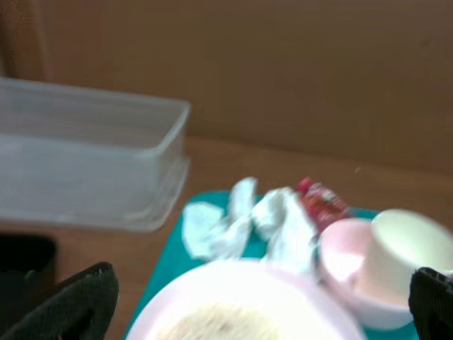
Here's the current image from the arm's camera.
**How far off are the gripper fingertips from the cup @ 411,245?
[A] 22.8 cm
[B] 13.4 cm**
A

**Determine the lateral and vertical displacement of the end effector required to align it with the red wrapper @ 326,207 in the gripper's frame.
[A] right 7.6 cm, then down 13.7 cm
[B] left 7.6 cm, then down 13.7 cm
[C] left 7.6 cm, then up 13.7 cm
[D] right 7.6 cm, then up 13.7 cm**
A

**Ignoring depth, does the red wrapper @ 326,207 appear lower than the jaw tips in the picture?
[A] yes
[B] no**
B

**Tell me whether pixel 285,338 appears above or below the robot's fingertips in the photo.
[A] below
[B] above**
A

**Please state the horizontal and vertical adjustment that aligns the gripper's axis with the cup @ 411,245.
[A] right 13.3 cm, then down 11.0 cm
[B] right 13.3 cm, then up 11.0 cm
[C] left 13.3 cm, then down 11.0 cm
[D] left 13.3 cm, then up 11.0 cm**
A

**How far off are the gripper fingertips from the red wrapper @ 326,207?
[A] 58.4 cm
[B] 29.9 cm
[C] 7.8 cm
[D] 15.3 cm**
B

